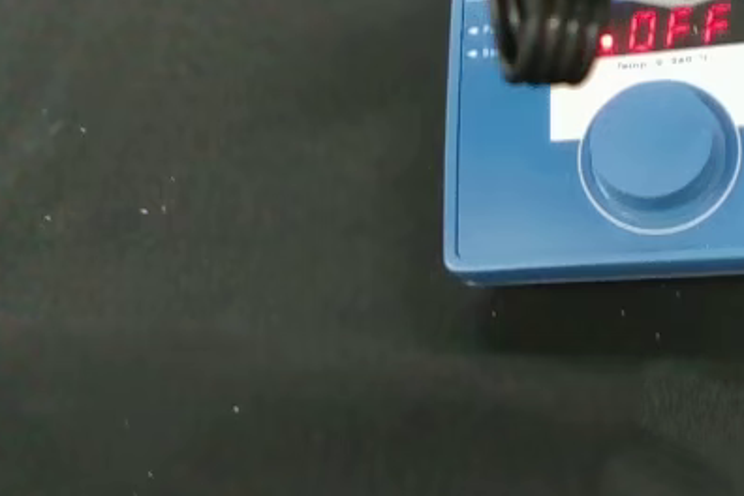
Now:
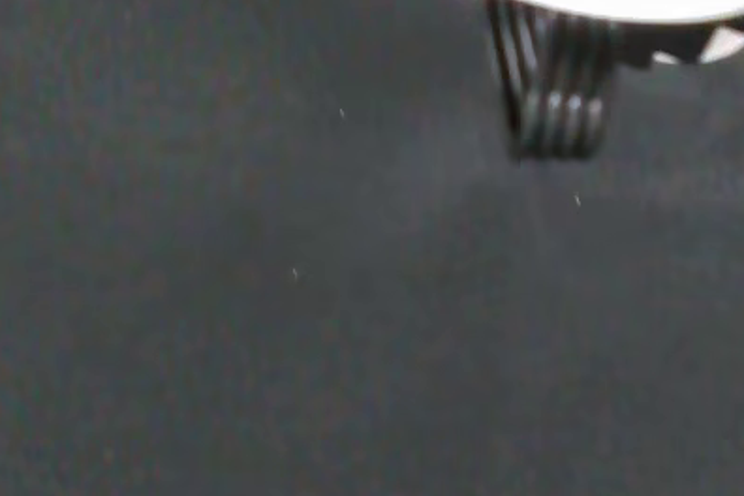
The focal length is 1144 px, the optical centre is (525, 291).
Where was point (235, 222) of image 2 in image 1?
out of view
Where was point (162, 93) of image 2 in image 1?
out of view
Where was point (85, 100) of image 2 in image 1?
out of view
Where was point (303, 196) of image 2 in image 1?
out of view
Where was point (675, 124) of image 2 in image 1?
out of view
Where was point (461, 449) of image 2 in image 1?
out of view
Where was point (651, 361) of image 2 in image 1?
out of view
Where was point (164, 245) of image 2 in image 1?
out of view
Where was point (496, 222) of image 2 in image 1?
out of view
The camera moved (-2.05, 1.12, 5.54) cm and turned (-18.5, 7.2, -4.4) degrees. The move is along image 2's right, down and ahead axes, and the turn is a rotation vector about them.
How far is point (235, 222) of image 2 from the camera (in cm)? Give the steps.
Same point in image 1: out of view, so can't triangulate
Depth by eye ~ 22.4 cm
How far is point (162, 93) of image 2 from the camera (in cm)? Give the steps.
Same point in image 1: out of view, so can't triangulate
Depth by eye ~ 23.4 cm
